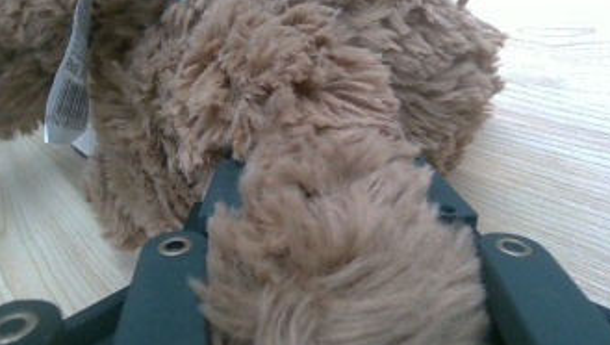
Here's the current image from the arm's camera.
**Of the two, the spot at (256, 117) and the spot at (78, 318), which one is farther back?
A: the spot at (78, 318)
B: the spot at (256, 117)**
B

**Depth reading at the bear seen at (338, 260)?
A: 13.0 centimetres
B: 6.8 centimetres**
B

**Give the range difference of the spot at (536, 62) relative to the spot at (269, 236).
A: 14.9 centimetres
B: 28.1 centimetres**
A

